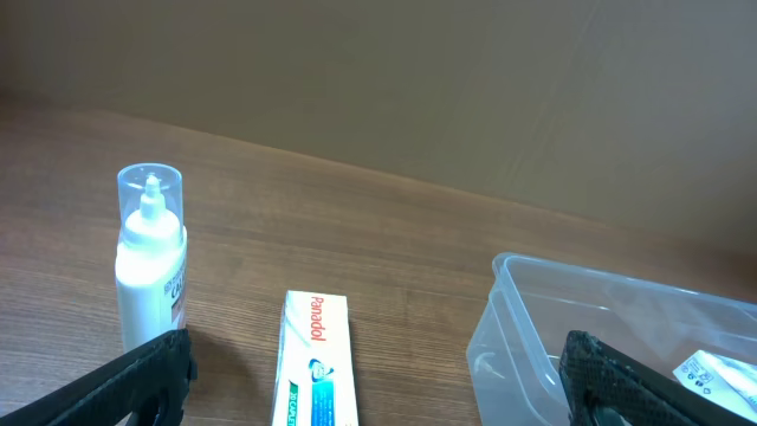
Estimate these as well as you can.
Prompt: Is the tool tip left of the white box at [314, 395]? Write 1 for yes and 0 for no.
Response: 0

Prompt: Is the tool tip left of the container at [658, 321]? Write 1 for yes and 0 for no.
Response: 1

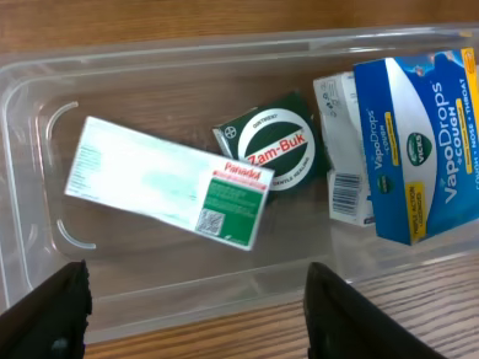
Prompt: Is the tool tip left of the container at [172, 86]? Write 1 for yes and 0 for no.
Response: 0

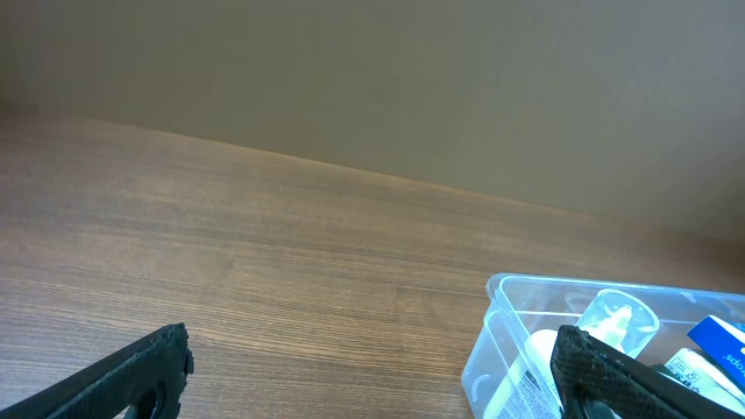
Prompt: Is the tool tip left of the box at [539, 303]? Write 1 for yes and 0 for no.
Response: 1

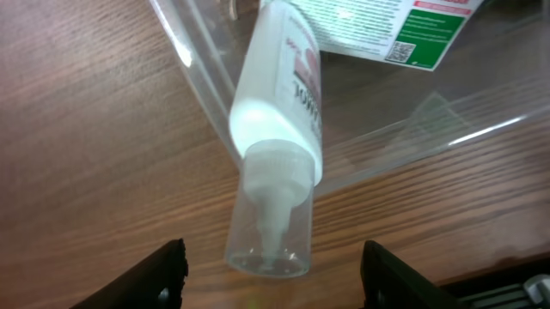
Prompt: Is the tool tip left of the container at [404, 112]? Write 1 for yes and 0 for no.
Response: 1

